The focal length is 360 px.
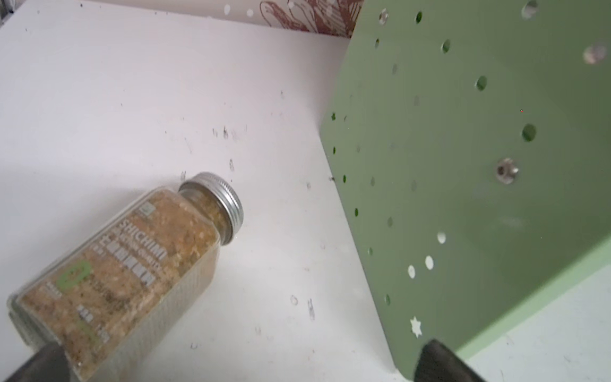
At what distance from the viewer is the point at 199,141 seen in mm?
288

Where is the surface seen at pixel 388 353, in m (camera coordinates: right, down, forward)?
(0.044, 0.084, 0.225)

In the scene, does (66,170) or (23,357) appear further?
(66,170)

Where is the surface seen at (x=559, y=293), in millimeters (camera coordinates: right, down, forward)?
(84, 31, 145)

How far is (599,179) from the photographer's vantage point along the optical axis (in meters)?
0.12

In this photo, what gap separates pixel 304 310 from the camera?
224 millimetres

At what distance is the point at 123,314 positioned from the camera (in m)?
0.14

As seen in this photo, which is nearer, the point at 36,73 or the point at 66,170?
the point at 66,170

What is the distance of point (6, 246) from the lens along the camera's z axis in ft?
0.61

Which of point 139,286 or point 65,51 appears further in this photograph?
point 65,51

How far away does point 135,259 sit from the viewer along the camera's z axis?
0.15 metres

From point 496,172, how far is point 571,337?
0.586 feet

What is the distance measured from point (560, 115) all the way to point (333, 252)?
15.5 cm

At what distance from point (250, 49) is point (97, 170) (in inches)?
9.40

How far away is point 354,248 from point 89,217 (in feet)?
0.59

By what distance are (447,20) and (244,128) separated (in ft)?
0.60

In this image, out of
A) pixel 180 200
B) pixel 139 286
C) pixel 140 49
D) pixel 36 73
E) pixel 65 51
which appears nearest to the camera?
pixel 139 286

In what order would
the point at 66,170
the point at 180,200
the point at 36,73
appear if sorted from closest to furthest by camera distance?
the point at 180,200 → the point at 66,170 → the point at 36,73

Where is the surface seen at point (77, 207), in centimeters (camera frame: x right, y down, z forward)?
(-15.1, 1.1, 21.6)

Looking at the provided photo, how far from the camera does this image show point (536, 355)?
0.840ft

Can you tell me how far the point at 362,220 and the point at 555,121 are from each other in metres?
0.14

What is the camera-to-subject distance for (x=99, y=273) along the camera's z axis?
0.480 ft

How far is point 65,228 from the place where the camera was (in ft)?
0.67
